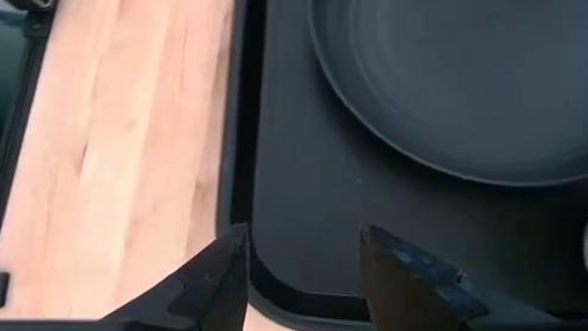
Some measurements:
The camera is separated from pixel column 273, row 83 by 289 mm.
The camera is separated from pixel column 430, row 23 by 287 mm.
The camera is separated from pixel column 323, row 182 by 271 mm.
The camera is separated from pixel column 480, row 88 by 275 mm.
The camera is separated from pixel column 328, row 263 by 260 mm.
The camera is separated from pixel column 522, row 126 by 268 mm.
